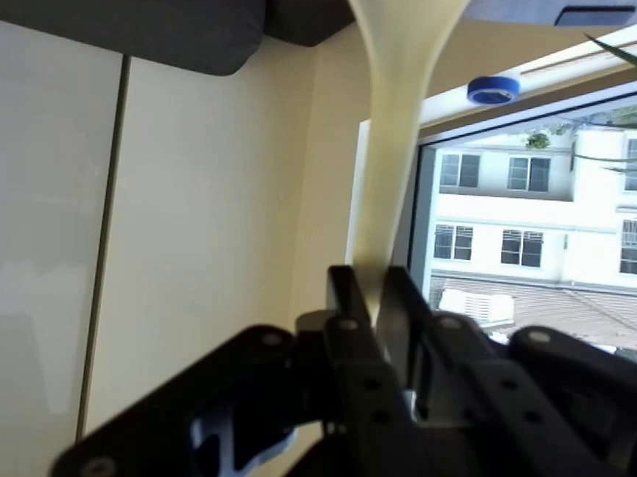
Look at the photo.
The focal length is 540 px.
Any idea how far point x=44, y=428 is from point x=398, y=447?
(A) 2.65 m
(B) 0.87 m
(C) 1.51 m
(C) 1.51 m
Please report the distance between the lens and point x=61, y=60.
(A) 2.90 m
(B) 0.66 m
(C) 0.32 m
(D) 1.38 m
(D) 1.38 m
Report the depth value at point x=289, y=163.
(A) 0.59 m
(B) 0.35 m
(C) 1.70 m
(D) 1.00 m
(C) 1.70 m
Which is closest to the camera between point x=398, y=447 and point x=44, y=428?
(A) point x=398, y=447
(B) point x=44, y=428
(A) point x=398, y=447
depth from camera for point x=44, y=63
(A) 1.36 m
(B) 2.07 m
(A) 1.36 m
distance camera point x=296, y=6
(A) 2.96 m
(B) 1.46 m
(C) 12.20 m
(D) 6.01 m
(B) 1.46 m
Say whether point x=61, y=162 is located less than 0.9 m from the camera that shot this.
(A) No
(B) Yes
(A) No
